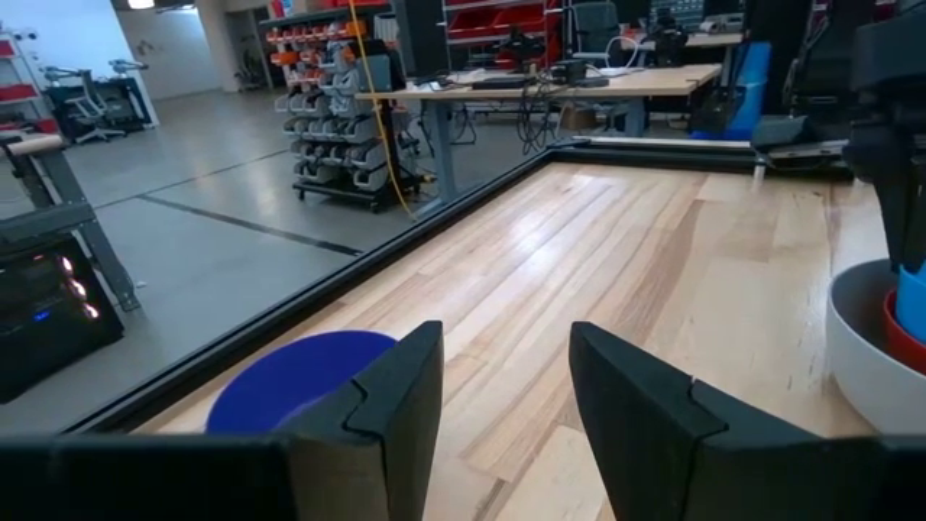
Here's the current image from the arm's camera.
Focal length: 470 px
Shift the hand to face the grey bowl near <883, 385>: how much over and up or down? 19cm right, 8cm down
How far ahead of the fingertips is the grey bowl near <883, 385>, measured along the gripper's pointing direction? 10cm
